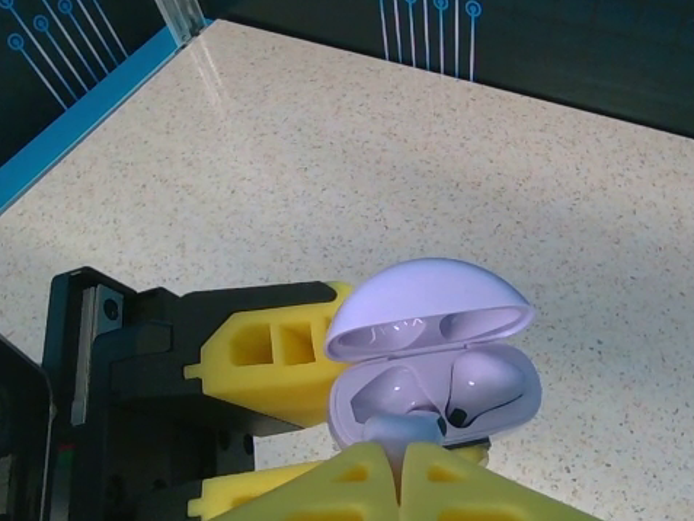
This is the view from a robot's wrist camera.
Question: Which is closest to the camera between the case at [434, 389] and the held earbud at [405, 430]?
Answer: the held earbud

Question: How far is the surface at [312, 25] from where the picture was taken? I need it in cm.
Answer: 72 cm

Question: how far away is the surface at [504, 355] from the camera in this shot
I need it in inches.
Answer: 5 in

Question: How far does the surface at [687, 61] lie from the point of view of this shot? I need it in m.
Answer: 0.49 m

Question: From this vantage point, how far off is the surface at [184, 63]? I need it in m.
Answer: 0.75 m

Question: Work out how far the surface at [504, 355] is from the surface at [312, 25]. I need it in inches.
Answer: 27 in

